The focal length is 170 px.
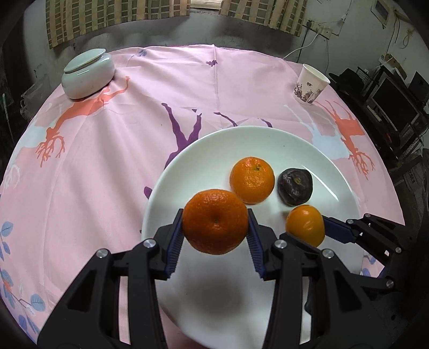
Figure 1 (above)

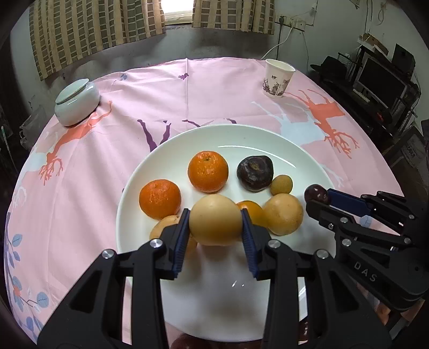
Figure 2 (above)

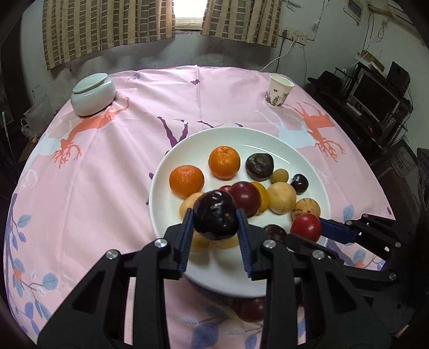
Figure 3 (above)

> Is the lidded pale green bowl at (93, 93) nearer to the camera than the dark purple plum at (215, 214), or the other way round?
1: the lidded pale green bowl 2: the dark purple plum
2
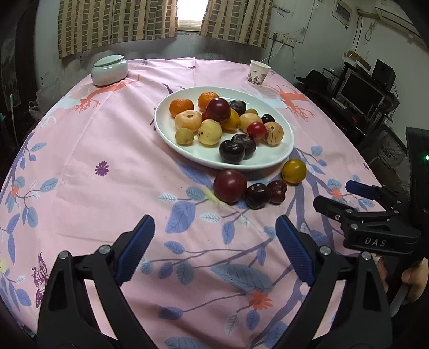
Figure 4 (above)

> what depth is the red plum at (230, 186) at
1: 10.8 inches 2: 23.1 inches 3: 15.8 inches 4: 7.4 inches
4
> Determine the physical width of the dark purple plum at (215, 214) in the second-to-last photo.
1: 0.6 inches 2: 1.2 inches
2
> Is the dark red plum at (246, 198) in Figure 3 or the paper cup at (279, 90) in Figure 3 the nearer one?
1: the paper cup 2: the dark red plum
2
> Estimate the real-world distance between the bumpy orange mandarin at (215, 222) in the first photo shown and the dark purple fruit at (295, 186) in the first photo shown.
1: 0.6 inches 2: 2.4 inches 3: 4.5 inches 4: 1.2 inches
3
